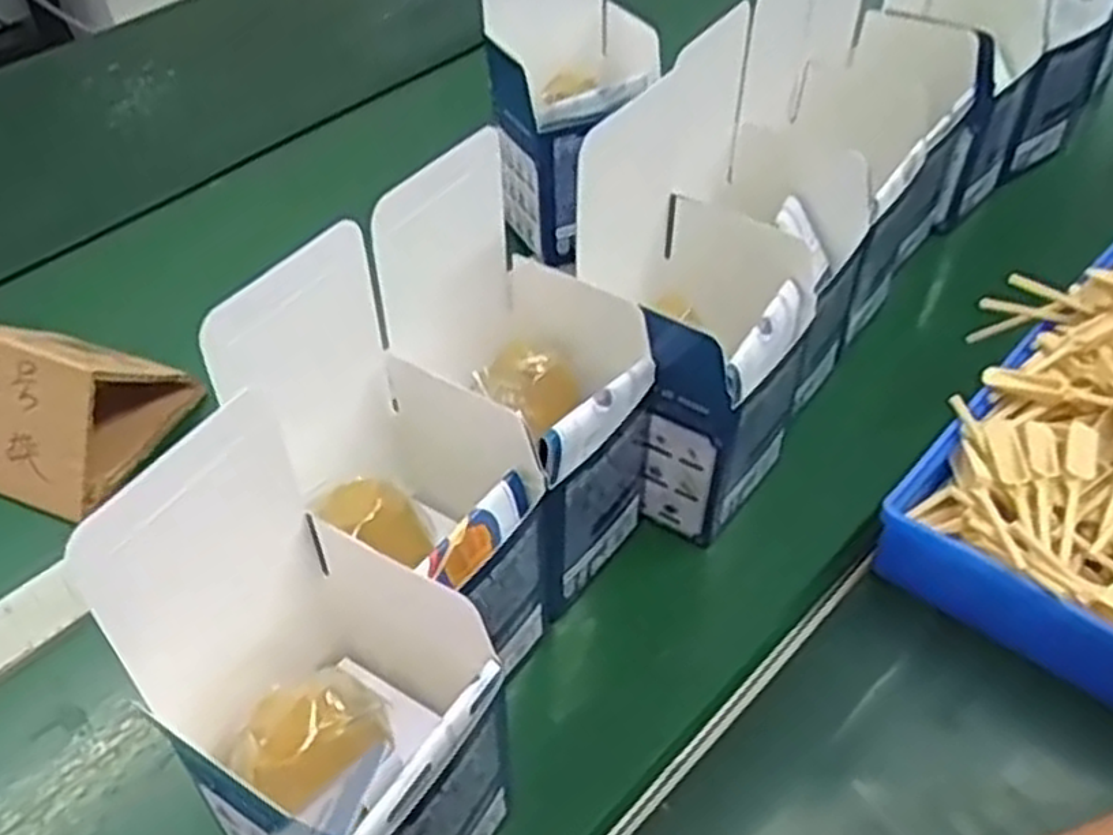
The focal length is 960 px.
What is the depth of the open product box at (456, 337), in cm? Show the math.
Endpoints: (418, 170), (635, 529)
True size ≈ 18.2 cm
Apparent size = √((635 − 418)² + (529 − 170)²) = 419 px
Distance = focal length × true size ÷ apparent size = 960 × 18.2 ÷ 419 = 41.7 cm
